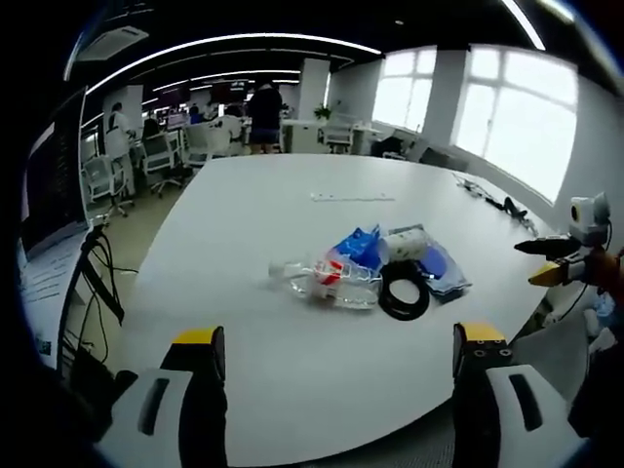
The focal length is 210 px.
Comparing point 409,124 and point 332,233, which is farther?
point 409,124

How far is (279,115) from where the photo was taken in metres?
2.302

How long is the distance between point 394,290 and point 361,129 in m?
3.373

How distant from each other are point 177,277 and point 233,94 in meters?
3.245

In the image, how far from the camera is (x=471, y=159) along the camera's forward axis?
2120 mm

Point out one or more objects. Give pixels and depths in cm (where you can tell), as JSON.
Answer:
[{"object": "blue pouch", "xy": [445, 269], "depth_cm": 39.8}, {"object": "white paper cup", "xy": [405, 242], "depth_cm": 37.0}, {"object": "white table", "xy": [253, 214], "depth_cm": 50.2}, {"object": "dark cable", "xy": [499, 206]}, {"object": "blue packet", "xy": [358, 245], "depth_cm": 42.7}, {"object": "black cable coil", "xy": [404, 291]}]

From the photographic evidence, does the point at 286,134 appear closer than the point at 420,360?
No

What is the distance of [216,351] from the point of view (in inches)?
3.10

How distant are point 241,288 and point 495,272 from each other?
60.5 cm

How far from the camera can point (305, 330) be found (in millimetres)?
273

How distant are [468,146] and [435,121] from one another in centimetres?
73.1

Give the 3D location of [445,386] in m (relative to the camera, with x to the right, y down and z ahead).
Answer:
(0.158, 0.206, 0.206)

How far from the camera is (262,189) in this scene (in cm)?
63.4

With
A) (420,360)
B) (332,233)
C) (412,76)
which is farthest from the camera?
(412,76)

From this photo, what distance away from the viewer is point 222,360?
0.084m

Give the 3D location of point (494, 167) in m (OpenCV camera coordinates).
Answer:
(1.947, -0.892, 1.811)

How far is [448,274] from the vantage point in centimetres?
38.8

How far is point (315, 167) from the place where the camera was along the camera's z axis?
0.880 meters
